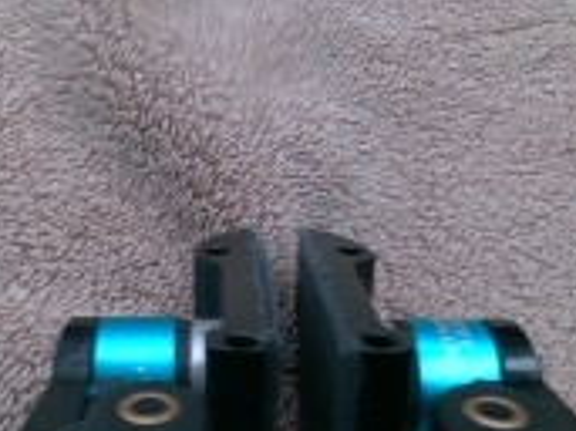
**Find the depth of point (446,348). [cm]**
8.2 cm from the camera.

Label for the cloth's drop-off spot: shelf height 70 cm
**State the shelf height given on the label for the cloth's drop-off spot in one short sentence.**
The shelf height on the label is 70 cm.

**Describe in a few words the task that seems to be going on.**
Possibly handling a fuzzy cloth

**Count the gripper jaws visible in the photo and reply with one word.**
Two

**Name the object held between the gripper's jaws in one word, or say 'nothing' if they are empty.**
Nothing

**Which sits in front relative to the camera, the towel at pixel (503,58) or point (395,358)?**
Pretty sure it's point (395,358).

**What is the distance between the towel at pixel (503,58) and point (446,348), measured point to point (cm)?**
Roughly 9.5 cm in a straight line.

